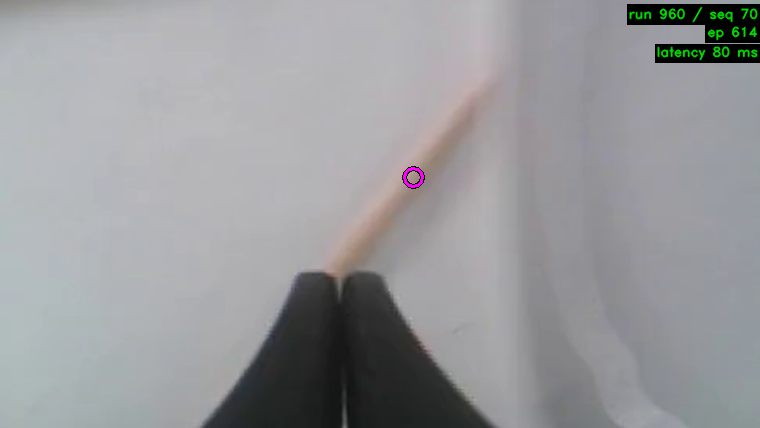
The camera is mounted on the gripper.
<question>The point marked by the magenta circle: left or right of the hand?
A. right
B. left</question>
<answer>A. right</answer>
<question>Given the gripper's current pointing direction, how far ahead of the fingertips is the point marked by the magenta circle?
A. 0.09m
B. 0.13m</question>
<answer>B. 0.13m</answer>
